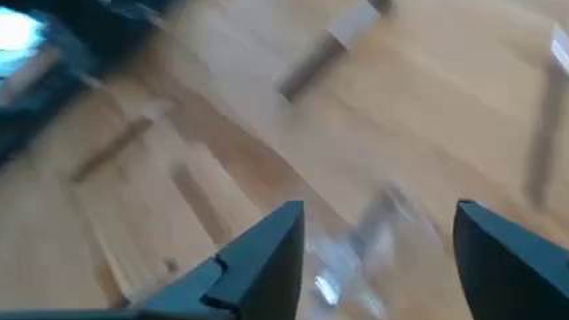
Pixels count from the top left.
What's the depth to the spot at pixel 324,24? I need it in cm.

Roughly 41.4 cm

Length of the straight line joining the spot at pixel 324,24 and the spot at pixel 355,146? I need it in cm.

Roughly 14.4 cm

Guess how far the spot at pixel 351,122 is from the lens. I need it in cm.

Roughly 34.9 cm

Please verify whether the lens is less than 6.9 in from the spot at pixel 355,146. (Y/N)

N

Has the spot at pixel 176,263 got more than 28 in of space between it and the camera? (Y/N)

N

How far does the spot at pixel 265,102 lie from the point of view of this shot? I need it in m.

Roughly 0.405 m

